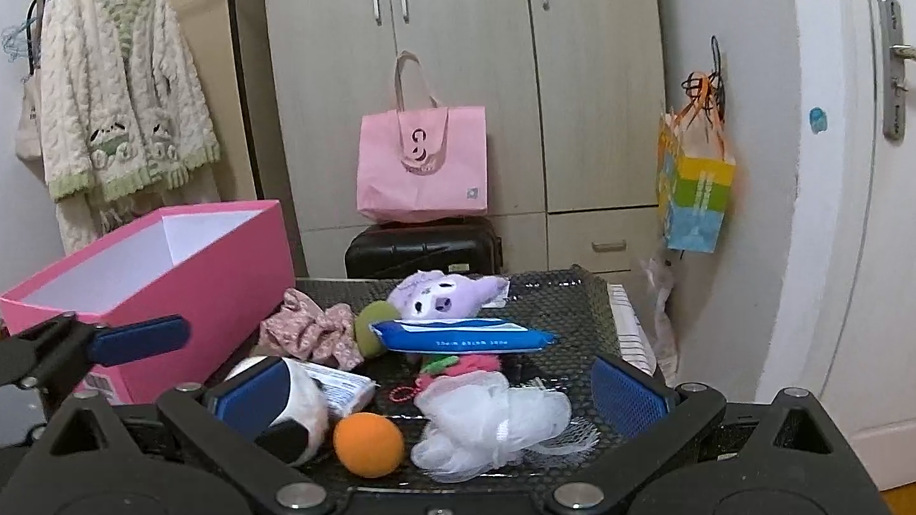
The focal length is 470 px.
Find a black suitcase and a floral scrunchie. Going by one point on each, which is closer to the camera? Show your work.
Black suitcase: at (423, 249), depth ≈ 106.2 cm
Floral scrunchie: at (310, 331), depth ≈ 36.1 cm
Depths: 36.1 < 106.2
Closer to the camera: floral scrunchie
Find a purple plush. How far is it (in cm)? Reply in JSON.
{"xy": [439, 298], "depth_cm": 41.1}
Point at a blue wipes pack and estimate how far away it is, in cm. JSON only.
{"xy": [464, 336], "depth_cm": 32.5}
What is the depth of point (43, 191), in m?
1.244
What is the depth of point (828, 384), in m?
0.599
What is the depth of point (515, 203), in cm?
123.1
